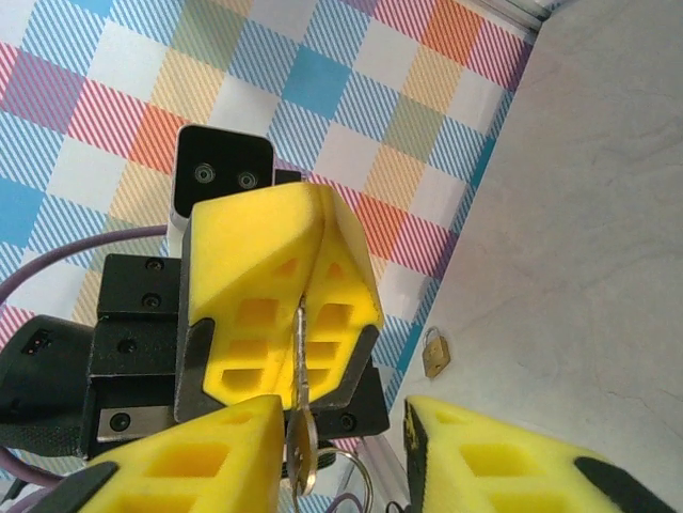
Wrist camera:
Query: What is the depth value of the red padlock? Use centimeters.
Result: This image doesn't seem to have a red padlock in it.
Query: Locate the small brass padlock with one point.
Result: (x=433, y=353)
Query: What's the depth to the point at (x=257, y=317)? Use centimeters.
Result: About 10 centimetres.
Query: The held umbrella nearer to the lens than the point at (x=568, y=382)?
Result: I can't tell, because I don't see any held umbrella.
